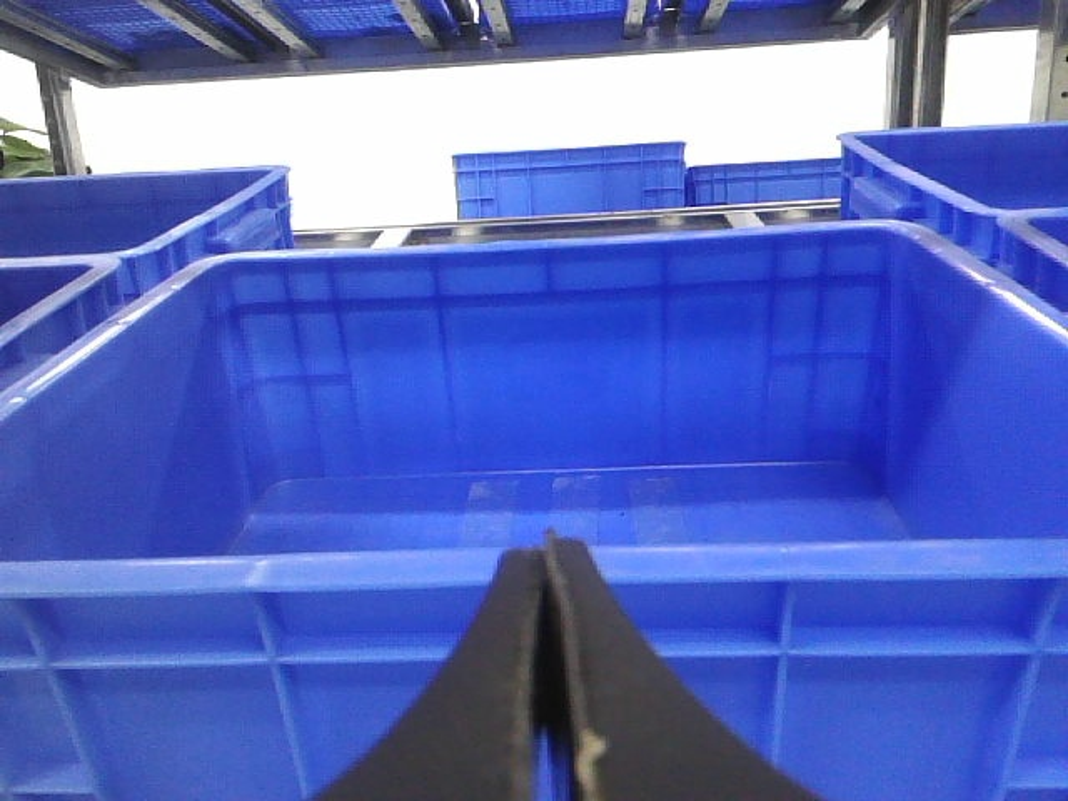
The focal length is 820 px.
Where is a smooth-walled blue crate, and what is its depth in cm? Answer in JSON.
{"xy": [621, 176], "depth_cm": 140.3}
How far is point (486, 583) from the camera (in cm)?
20.3
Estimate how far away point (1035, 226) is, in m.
0.46
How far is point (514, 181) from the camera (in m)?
1.41
